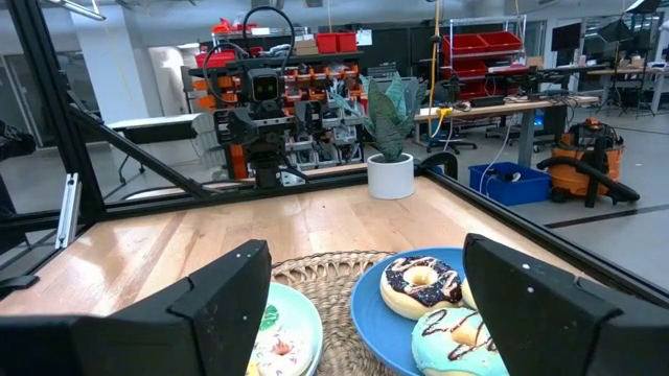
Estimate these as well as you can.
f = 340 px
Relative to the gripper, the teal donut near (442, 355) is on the right.
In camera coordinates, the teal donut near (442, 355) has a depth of 0.245 m.
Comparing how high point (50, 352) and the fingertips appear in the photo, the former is lower.
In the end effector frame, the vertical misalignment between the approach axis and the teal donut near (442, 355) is 0.143 m down.
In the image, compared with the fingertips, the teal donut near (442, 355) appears lower.
